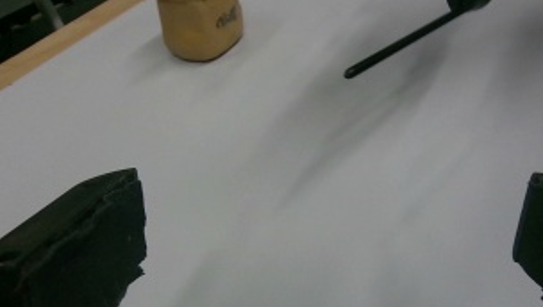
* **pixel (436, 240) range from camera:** 0.218m
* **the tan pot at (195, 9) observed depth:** 0.358m
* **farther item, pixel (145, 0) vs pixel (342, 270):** pixel (145, 0)
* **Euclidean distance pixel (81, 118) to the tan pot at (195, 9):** 0.140m
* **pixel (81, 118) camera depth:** 0.350m
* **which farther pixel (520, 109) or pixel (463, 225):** pixel (520, 109)
